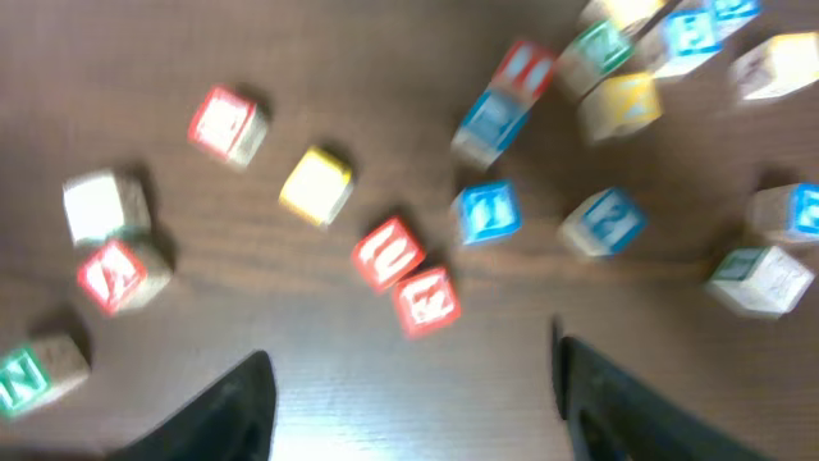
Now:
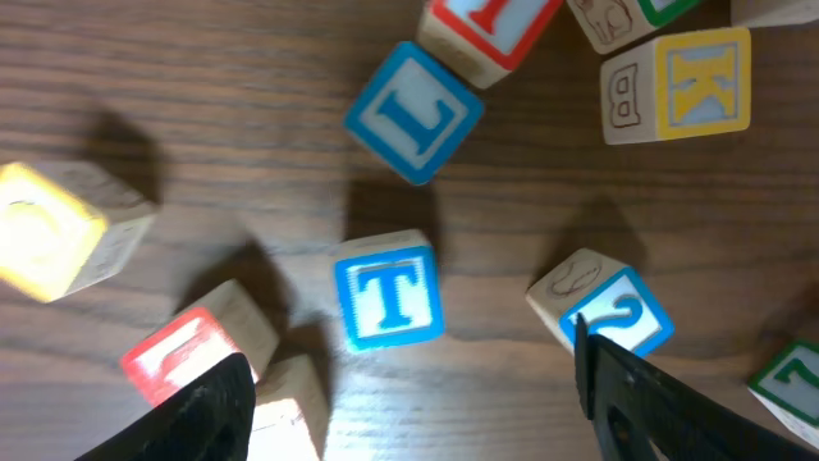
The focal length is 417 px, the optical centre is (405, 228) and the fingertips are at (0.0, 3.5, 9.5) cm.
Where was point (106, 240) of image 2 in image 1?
[344, 191]
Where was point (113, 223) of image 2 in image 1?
[349, 181]
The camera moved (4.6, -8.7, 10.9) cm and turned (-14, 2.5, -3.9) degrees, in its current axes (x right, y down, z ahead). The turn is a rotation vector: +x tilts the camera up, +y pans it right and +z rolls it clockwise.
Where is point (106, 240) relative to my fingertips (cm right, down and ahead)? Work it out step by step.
Same point in image 1: (344, 191)
Lens distortion: small
Corrected for the turn = (344, 191) rotated by (14, -2.5, 3.9) degrees = (328, 78)
Disparity in x = 328 - 106 = 222 px
Pixels from centre = 328 - 405 = -77 px
Depth = (focal length * move right - pixels from centre * move ahead) / disparity = (417 * 4.6 - (-77) * 10.9) / 222 = (1918.2 - (-839.3)) / 222 = 2757.5 / 222 = 12.4 cm
Right of the camera = (x - centre x) * depth / focal length = (106 - 405) * 12.4 / 417 = -8.9 cm
Down from the camera = (y - centre y) * depth / focal length = (240 - 228) * 12.4 / 417 = 0.4 cm
From the fingertips = (right, down, depth) - fingertips = (-8.9, 0.4, 12.4) - (0.0, 3.5, 9.5) = (-8.9, -3.1, 2.9) cm
Would the fingertips close on that exact spot? no
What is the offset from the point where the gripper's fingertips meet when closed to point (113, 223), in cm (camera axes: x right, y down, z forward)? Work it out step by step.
Same point in image 1: (349, 181)
Lens distortion: small
Corrected for the turn = (349, 181) rotated by (14, -2.5, 3.9) degrees = (333, 67)
Disparity in x = 333 - 113 = 220 px
Pixels from centre = 333 - 405 = -72 px
Depth = (focal length * move right - pixels from centre * move ahead) / disparity = (417 * 4.6 - (-72) * 10.9) / 220 = (1918.2 - (-784.8)) / 220 = 2703 / 220 = 12.3 cm
Right of the camera = (x - centre x) * depth / focal length = (113 - 405) * 12.3 / 417 = -8.6 cm
Down from the camera = (y - centre y) * depth / focal length = (223 - 228) * 12.3 / 417 = -0.1 cm
From the fingertips = (right, down, depth) - fingertips = (-8.6, -0.1, 12.3) - (0.0, 3.5, 9.5) = (-8.6, -3.6, 2.8) cm
Would the fingertips close on that exact spot? no
